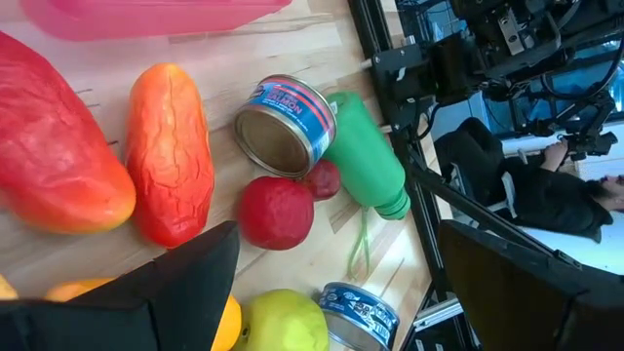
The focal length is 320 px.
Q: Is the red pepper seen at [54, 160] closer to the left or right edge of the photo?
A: Left
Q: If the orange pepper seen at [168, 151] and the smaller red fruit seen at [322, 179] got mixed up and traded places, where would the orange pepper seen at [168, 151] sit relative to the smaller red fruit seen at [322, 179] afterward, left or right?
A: Right
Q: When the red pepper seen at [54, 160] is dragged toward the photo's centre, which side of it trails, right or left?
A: Left
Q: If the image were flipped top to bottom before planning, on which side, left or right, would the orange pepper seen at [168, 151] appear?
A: Left
